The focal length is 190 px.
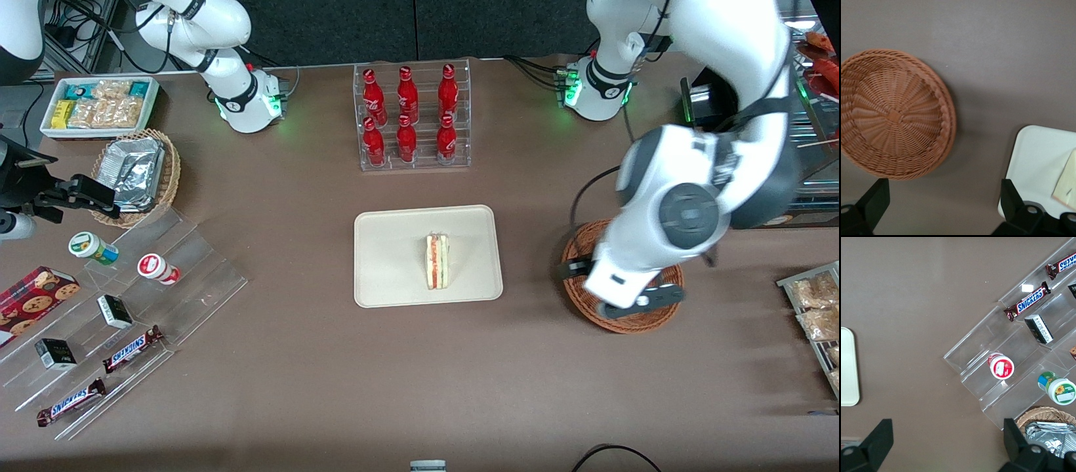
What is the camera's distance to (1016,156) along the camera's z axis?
18.02 inches

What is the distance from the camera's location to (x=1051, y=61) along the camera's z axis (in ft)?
1.29

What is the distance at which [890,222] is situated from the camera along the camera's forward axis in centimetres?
55.8

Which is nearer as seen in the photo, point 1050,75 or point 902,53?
point 902,53

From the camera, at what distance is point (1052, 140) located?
43.9 cm

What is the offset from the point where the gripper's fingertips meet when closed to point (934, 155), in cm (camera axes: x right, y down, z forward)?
(-4.5, 3.3, 27.5)

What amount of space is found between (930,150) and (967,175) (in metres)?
0.12

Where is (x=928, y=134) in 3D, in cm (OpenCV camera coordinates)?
(-7.1, 4.0, 45.2)

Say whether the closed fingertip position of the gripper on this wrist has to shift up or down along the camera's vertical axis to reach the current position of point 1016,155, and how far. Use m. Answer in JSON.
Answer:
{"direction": "down", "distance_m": 0.036}

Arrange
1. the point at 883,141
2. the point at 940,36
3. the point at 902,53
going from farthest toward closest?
the point at 883,141
the point at 940,36
the point at 902,53

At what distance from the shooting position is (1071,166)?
0.43 m

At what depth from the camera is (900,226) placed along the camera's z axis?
558 millimetres

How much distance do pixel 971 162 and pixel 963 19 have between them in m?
0.33

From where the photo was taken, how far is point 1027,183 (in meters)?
0.48

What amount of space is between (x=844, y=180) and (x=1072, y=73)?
2.080ft

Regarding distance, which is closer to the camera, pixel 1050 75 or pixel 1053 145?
pixel 1050 75

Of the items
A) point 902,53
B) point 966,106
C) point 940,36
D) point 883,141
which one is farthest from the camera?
point 883,141

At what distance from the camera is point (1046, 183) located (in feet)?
1.54

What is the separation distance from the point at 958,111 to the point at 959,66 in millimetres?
101

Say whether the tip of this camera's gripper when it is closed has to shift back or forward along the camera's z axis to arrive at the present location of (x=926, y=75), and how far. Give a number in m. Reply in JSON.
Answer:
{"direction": "forward", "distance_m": 0.207}

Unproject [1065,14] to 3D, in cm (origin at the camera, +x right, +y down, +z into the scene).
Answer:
(21.0, -20.1, 36.9)

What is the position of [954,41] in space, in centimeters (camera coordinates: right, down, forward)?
(-0.9, -16.0, 40.2)

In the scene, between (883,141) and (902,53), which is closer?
(902,53)

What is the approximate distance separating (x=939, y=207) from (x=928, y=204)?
1.22 inches

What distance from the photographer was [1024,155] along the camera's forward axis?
45.6cm

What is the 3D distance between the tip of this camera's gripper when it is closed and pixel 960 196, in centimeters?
38.1

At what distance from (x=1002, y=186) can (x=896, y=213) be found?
0.51 m
